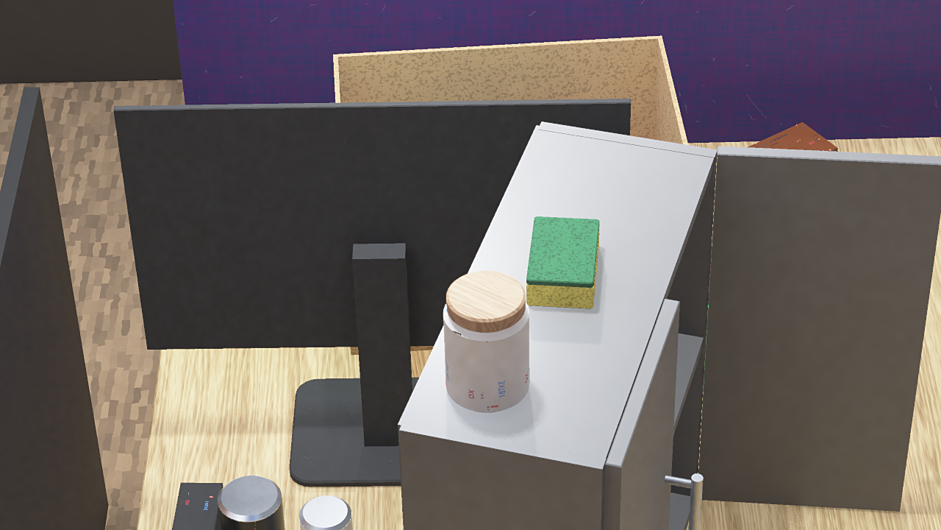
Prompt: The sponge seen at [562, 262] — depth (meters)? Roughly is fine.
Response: It's 2.1 m away.

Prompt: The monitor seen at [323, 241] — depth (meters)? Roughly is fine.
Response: It's 2.5 m away.

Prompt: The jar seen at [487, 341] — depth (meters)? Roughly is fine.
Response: It's 1.9 m away.

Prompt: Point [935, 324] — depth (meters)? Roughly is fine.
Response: It's 2.8 m away.

